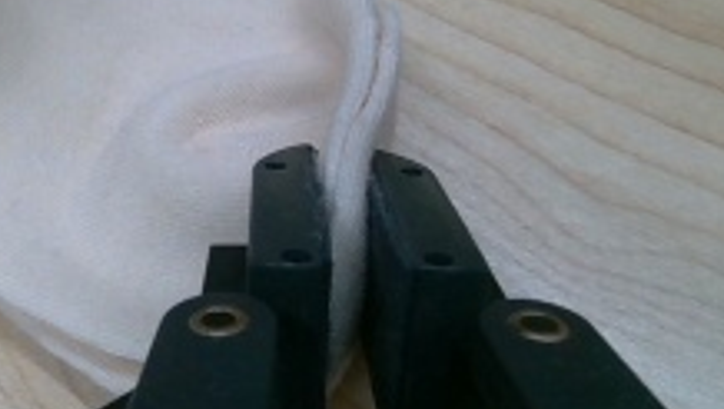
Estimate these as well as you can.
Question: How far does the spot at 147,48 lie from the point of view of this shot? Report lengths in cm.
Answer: 11.8 cm

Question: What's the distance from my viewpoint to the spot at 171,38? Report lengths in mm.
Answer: 119 mm

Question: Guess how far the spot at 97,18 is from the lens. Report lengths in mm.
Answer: 123 mm

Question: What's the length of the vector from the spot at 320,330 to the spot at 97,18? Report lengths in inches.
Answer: 3.2 in

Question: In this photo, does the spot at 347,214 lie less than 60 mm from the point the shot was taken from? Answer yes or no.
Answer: no

